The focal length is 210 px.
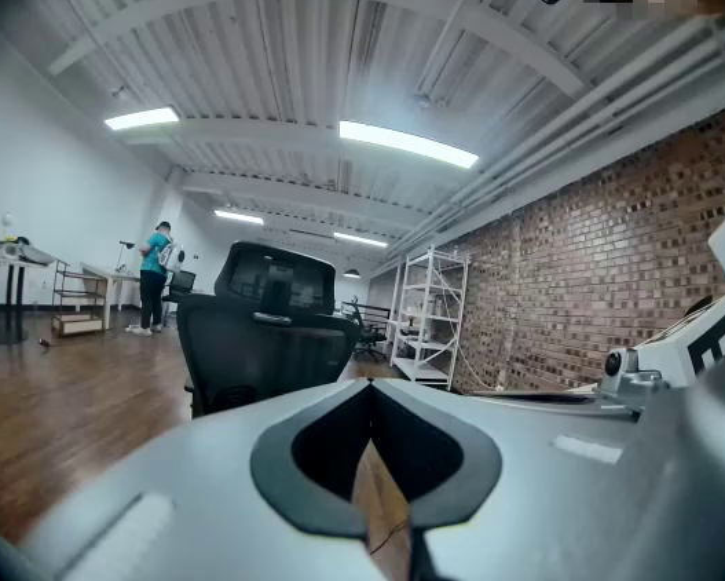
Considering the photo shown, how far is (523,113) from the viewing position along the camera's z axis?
4.092 ft

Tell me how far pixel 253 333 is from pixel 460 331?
2.938 m

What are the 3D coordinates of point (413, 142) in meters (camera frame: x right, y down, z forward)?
(0.410, -1.207, 1.433)

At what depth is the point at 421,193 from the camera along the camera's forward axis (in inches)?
128.56

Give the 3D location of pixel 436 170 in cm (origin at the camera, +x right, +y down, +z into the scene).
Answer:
(92.4, -150.4, 226.4)

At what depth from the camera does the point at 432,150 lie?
148.2 centimetres

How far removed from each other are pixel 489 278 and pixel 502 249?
41.3cm

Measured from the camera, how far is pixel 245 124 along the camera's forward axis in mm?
1960

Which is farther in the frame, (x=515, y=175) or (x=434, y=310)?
(x=434, y=310)

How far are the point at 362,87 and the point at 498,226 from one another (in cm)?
227.5

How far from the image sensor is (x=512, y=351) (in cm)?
185.7

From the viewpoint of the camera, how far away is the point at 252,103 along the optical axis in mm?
1733

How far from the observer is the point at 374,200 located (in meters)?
3.823

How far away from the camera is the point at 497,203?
93.14 inches

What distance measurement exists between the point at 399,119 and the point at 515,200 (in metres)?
1.662

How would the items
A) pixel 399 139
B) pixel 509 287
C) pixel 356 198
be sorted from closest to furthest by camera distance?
pixel 399 139, pixel 509 287, pixel 356 198

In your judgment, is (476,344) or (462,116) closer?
(462,116)

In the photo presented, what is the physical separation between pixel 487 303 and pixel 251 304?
2.662 m

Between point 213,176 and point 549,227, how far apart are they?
5418mm

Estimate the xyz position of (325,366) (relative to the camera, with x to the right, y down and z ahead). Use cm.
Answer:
(-12.2, 25.2, 66.1)

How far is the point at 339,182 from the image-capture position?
3.404 meters

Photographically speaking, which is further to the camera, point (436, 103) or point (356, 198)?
point (356, 198)

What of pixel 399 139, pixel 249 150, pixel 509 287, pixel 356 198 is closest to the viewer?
pixel 399 139
